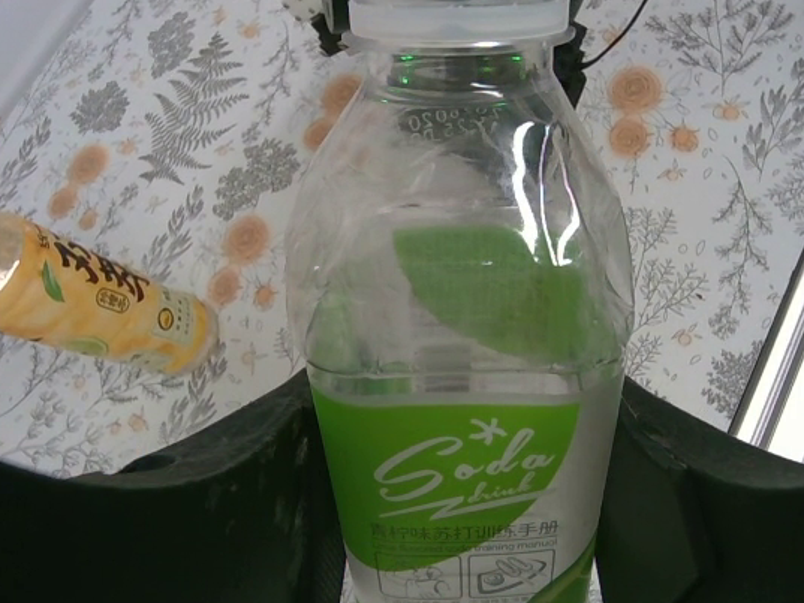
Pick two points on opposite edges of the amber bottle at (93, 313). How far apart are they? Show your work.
True span ≈ 6.0 cm
Endpoints: (83, 353), (107, 259)
Span in the image = √((107 - 83)² + (353 - 259)²) = 97 px
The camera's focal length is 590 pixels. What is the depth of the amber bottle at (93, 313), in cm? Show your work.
Depth = focal length · true span / span in the image = 590 · 6.0 / 97 = 36.5 cm
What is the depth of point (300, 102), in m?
0.506
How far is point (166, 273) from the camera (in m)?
0.481
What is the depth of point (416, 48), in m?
0.079
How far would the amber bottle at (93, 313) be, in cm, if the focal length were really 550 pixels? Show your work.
Depth = focal length · true span / span in the image = 550 · 6.0 / 97 = 34.0 cm
